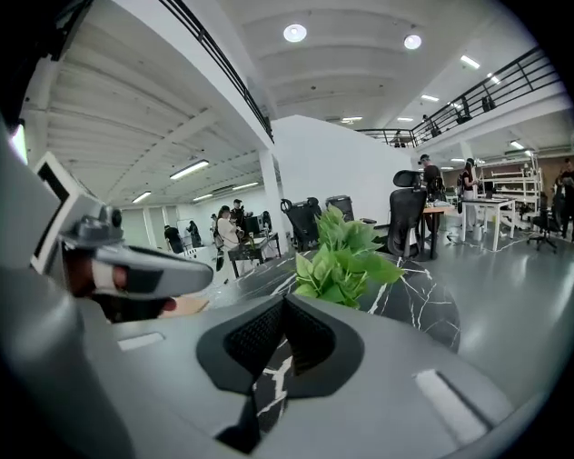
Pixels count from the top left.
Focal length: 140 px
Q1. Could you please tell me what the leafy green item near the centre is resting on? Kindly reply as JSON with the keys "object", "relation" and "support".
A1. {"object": "green plant", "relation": "on", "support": "dark marble-patterned table"}

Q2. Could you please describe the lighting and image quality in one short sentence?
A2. The room is brightly lit by ceiling lights, and the wide-angle image is a little soft with curved distortion and dark corners.

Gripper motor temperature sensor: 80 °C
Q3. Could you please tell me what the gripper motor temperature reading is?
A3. It is 80 °C.

Q4. Could you estimate how far point (319, 139) is from the camera? Measure in feet. Tell me briefly.
A4. Depth: 10.8 feet.

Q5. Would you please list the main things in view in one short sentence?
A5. I can see a gripper, a green plant, a dark marble-patterned table, office chairs, desks, several people and ceiling lights.

Q6. What's the distance from my viewpoint to point (188, 133)? Measure in feet. Tell me briefly.
A6. Close to 5.2 feet.

Q7. What's the camera's distance to the plant at (344, 260)? Measure in feet. Tell me briefly.
A7. About 0.8 feet from the camera.

